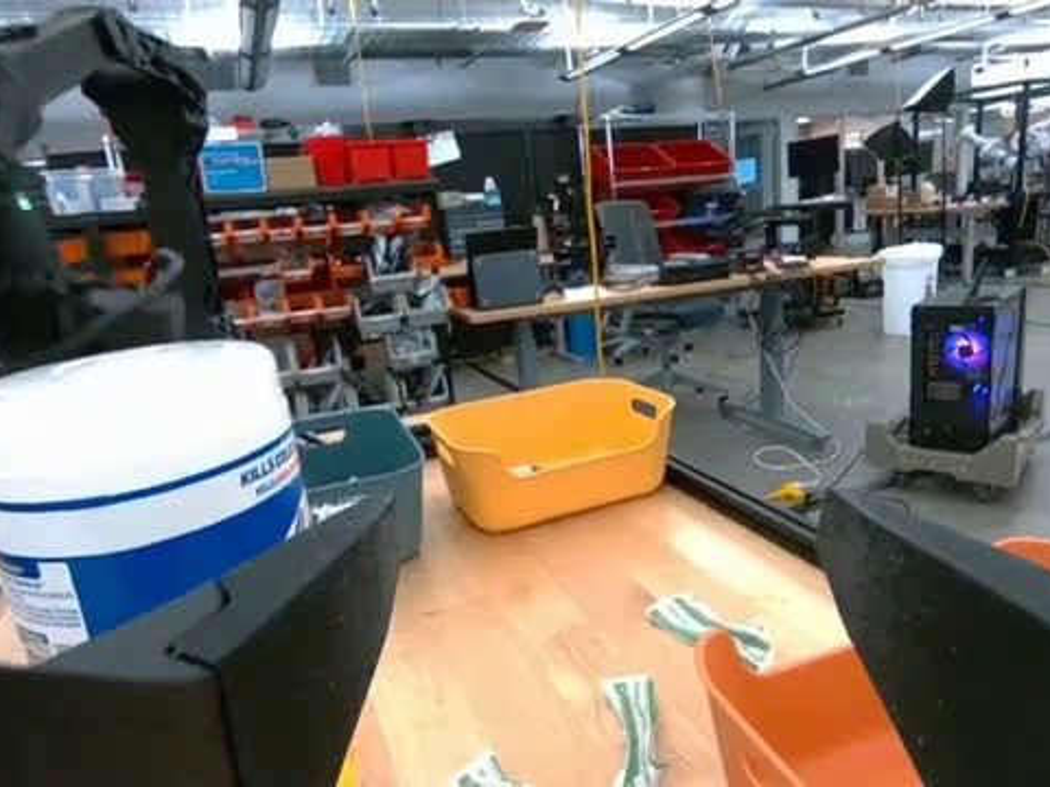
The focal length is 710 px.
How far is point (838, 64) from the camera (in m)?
5.077
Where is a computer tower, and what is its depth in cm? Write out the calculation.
Location: (965, 331)
Edge pixels: (963, 451), (969, 301)
Span in pixels = sqrt((969 - 963)^2 + (451 - 301)^2) = 150 px
Actual span: about 50.6 cm
Distance = focal length * actual span / span in pixels = 710 * 50.6 / 150 = 239.5 cm
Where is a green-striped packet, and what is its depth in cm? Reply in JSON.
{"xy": [631, 691], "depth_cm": 37.4}
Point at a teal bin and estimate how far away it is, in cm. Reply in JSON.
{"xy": [364, 455], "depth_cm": 68.0}
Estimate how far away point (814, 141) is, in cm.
503.8
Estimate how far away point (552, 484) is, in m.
0.576
